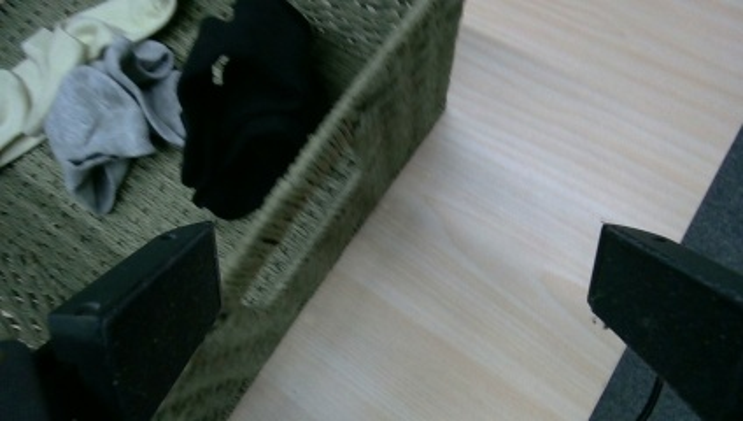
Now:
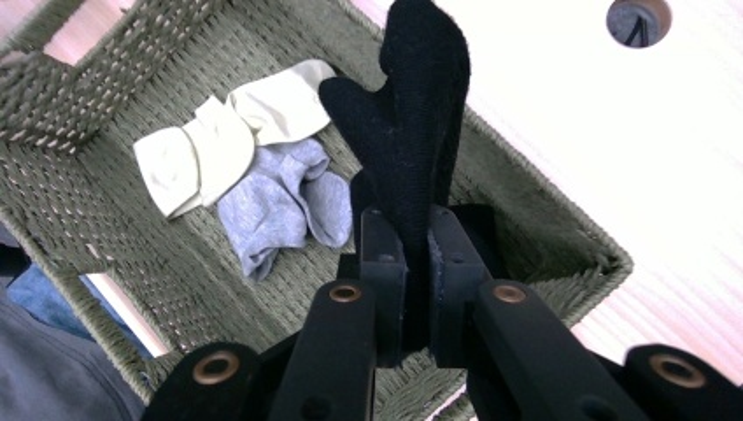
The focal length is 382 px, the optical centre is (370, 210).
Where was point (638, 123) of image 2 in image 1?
out of view
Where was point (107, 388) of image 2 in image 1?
out of view
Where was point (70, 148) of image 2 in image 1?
out of view
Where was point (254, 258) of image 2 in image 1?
[77, 163]
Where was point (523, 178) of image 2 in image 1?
out of view
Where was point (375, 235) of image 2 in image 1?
on the gripper
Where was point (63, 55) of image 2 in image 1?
out of view
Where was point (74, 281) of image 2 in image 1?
out of view
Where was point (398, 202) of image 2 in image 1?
moved
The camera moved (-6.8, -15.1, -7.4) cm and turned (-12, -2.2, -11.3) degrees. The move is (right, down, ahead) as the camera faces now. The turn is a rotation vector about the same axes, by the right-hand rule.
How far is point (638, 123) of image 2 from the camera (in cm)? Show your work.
In image 1: out of view, so can't triangulate
Estimated depth ≈ 31.0 cm
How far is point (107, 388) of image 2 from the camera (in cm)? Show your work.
In image 1: out of view, so can't triangulate
Estimated depth ≈ 36.5 cm
